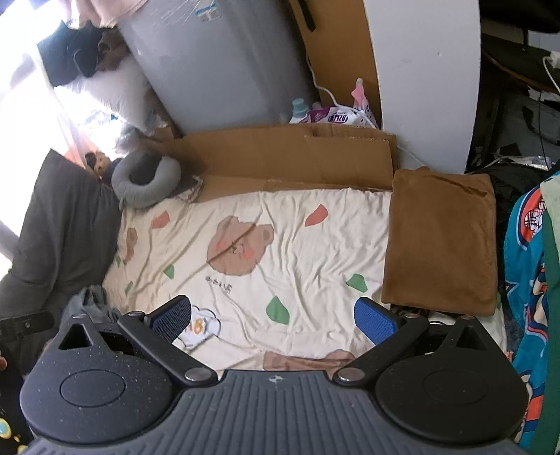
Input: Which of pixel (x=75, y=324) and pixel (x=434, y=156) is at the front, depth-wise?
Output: Pixel (x=75, y=324).
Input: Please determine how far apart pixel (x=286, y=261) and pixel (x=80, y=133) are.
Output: 94 cm.
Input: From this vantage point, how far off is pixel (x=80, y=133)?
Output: 77 cm.
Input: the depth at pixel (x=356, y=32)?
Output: 57 cm.
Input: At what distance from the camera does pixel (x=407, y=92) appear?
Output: 46 cm.
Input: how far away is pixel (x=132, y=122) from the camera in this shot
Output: 80 cm.
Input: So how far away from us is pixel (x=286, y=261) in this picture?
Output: 68 cm.
